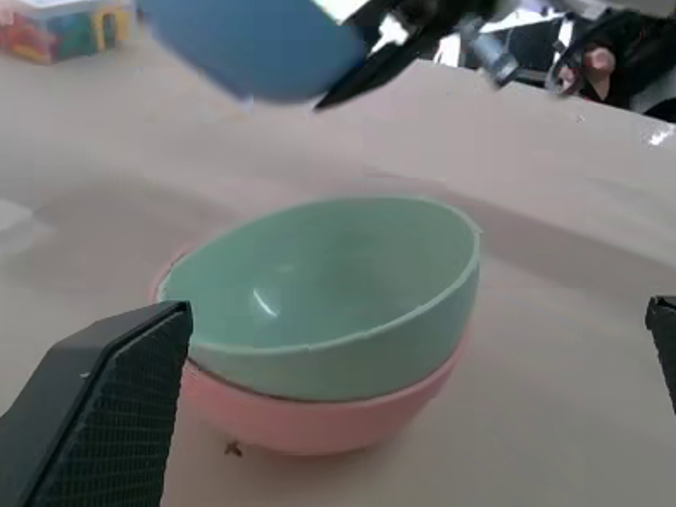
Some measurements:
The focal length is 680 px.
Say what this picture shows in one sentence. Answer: A gripper's view of a green bowl nested in a pink bowl on a pale table, with a blue object held above by a second gripper.
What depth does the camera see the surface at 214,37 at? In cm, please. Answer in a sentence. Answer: I'd estimate 31.2 cm.
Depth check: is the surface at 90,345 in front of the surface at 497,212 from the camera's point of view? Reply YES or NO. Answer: YES.
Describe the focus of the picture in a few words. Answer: Slightly soft, with a blurry background.
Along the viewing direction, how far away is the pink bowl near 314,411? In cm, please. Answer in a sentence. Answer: I'd estimate 22.7 cm.
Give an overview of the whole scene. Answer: A pale green bowl sits tilted inside a pink bowl on a light-coloured table, between the dark fingers of a gripper. Above them, a blurred blue object is held by another dark gripper. In the background there is a colourful container at the upper left and part of a person's hand at the upper right.
